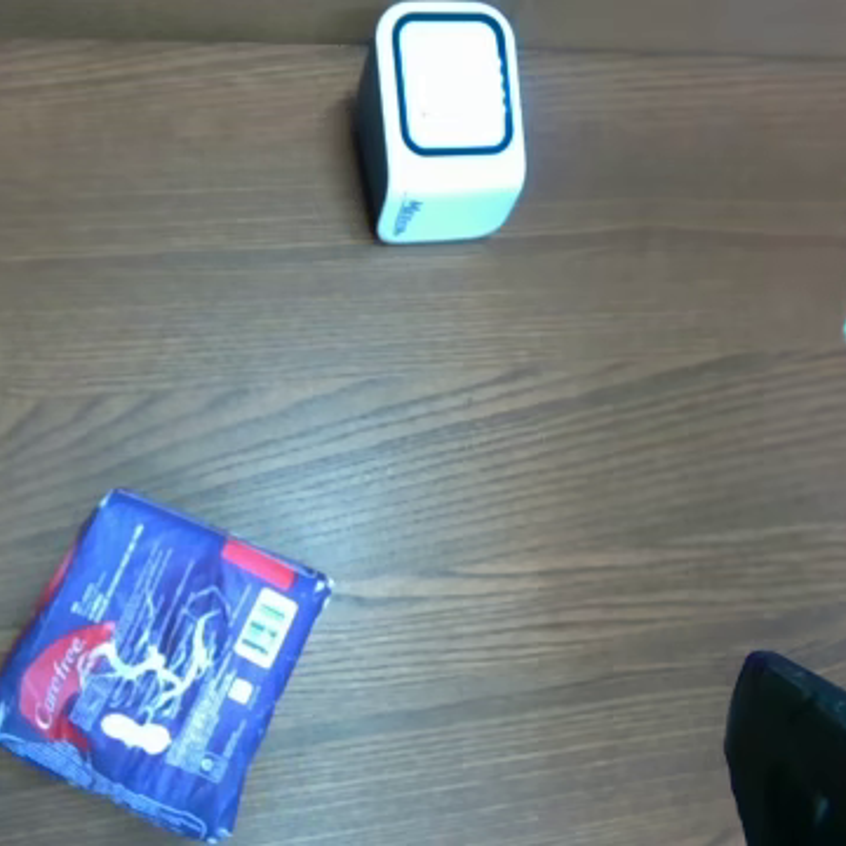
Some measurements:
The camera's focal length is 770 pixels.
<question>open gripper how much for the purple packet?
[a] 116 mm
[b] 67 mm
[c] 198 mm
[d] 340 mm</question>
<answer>a</answer>
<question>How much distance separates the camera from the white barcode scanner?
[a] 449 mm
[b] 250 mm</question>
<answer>a</answer>
